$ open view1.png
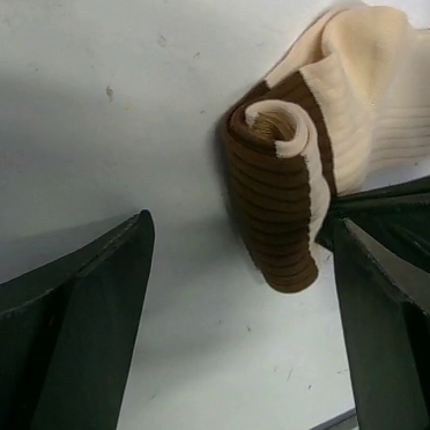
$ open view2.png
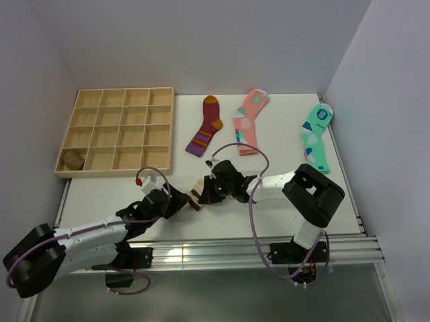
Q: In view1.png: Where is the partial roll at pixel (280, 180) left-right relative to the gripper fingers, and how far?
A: Right 0.012 meters
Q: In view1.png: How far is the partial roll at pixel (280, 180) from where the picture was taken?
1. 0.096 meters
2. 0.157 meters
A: 2
